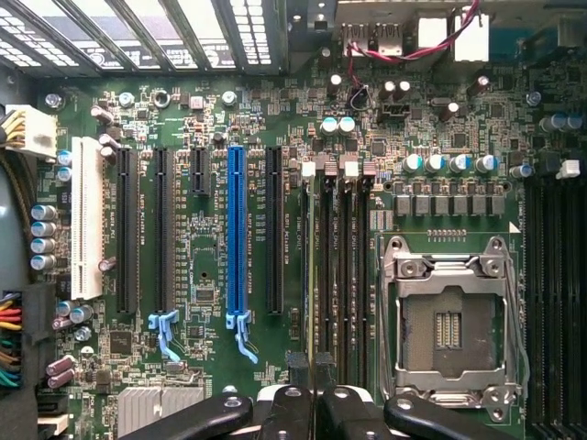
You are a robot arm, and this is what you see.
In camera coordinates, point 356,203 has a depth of 19.9 centimeters.
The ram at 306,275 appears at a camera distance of 19.8 centimeters.
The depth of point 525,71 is 20.2 centimeters.
